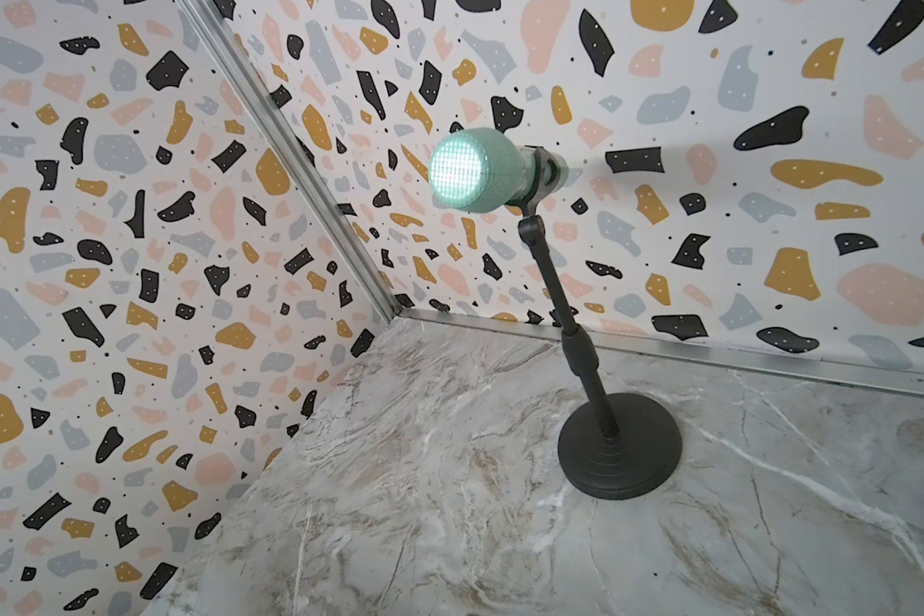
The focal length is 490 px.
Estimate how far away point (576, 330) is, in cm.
41.2
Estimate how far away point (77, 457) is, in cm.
69.6
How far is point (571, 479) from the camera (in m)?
0.491
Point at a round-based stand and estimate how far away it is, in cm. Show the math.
Position in the image: (619, 467)
Endpoints: (562, 466), (677, 427)
Size in pixels = sqrt((677 - 562)^2 + (466 - 427)^2) = 121 px
Physical size: about 11.2 cm
Distance from the camera = focal length * physical size / size in pixels = 490 * 11.2 / 121 = 45.4 cm
